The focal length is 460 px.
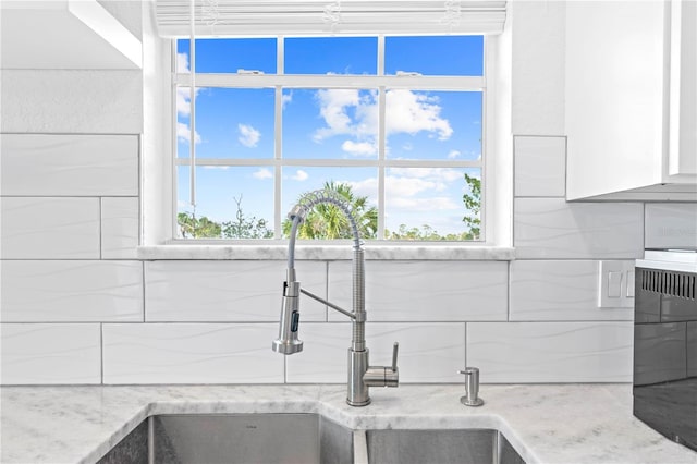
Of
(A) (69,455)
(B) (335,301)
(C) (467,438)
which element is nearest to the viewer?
(A) (69,455)

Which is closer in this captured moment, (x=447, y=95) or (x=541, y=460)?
(x=541, y=460)

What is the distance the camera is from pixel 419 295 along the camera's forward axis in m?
1.20

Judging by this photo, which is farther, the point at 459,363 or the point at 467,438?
the point at 459,363

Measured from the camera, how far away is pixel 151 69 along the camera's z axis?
1.25m

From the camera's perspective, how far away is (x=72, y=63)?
1.13m

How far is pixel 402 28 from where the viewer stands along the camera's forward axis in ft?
4.08

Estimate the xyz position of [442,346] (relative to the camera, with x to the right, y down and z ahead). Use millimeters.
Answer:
(247, 301, 1200)

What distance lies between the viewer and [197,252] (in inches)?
46.2

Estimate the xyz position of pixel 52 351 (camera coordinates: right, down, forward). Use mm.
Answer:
(-759, 306, 1174)

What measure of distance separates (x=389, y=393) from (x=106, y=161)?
927 mm

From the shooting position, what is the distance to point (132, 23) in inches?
46.9

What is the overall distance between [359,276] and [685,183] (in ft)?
2.06

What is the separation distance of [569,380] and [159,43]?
1459mm

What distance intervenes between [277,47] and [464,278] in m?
0.86

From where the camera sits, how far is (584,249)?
3.93 ft

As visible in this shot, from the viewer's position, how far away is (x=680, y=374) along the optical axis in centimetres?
85

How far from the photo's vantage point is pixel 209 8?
1.23 metres

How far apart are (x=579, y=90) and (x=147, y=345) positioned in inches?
49.3

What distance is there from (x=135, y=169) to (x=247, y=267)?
0.38 meters

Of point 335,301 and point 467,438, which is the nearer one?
point 467,438

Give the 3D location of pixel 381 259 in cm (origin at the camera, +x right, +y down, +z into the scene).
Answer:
(9, 7, 119)

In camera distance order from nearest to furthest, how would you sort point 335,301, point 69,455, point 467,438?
point 69,455 → point 467,438 → point 335,301
